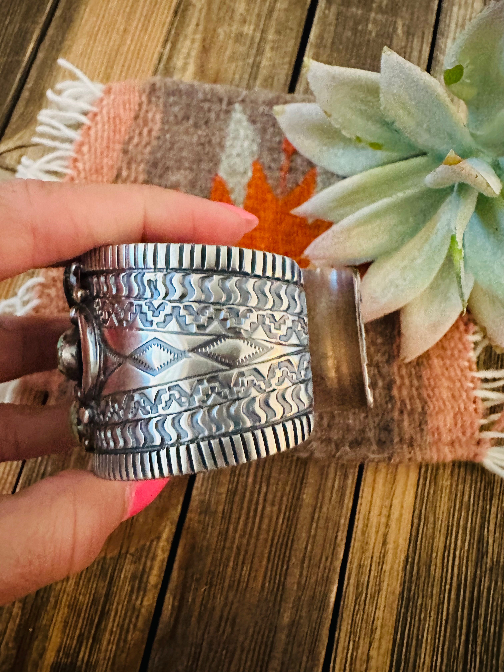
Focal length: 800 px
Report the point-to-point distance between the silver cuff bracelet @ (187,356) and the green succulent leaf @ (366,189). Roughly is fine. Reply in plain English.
Measured in 3D, the distance from the silver cuff bracelet @ (187,356) to the green succulent leaf @ (366,189) is 70 mm.

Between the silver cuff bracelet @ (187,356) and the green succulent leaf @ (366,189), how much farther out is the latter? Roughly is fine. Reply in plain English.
Relative to the silver cuff bracelet @ (187,356), the green succulent leaf @ (366,189) is further back by 39 mm.

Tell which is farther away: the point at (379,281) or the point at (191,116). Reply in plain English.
As for the point at (379,281) and the point at (191,116), the farther away is the point at (191,116).

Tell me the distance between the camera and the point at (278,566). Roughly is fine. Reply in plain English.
In camera coordinates, the point at (278,566) has a depth of 224 mm.

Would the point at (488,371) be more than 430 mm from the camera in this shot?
No

